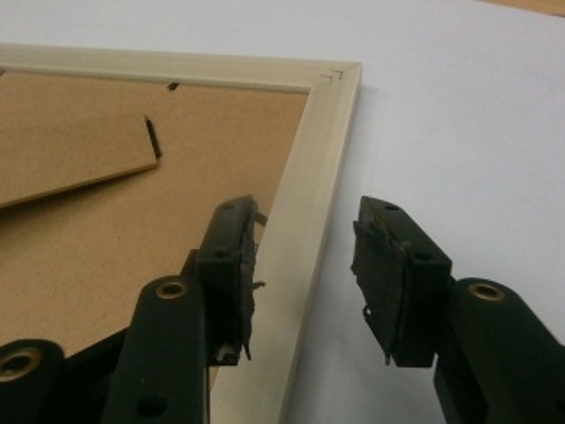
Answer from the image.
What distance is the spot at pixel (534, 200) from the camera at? Roughly 16.7 cm
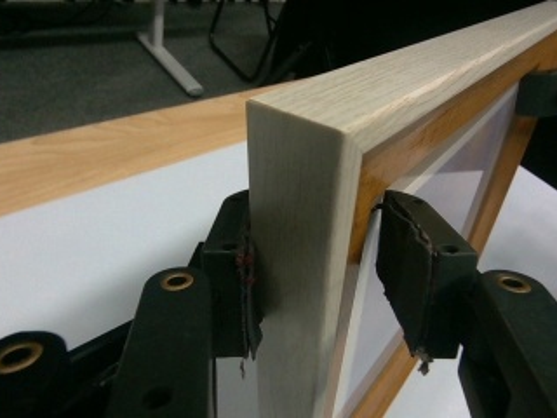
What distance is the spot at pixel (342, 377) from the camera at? Roughly 11.2 cm
